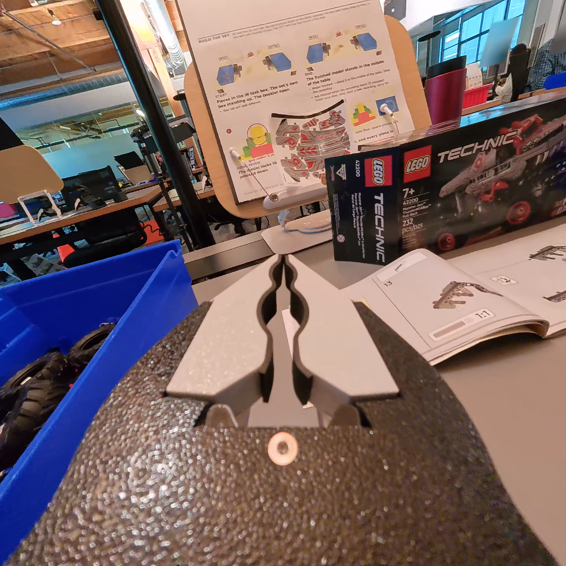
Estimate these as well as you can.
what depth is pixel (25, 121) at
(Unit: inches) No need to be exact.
187 inches
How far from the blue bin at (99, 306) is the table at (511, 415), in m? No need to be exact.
0.39 meters
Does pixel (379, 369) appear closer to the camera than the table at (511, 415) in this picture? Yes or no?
Yes
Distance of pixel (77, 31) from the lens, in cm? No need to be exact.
435 centimeters
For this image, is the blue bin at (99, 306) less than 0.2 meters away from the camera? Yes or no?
No
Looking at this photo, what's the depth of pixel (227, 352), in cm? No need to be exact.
8 centimeters
